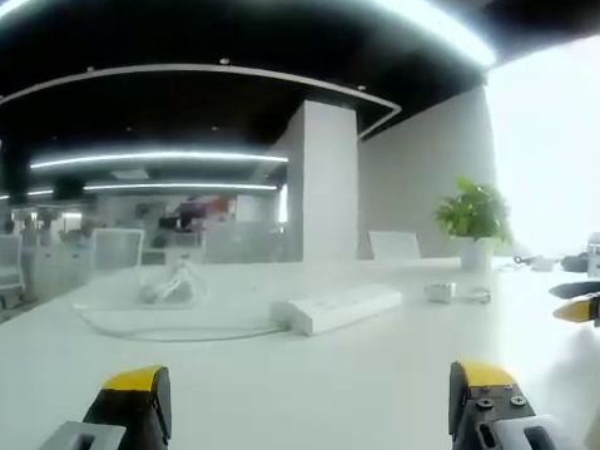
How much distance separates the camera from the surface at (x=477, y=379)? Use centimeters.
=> It's 7.0 centimeters away.
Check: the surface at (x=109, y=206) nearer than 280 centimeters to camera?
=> no
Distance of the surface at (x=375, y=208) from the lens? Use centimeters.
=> It's about 394.5 centimeters away.
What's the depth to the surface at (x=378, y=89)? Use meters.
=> The surface at (x=378, y=89) sits about 2.980 meters away.
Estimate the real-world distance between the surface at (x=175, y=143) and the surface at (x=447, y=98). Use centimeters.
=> Close to 422.6 centimeters.
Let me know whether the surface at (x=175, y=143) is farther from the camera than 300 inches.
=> no
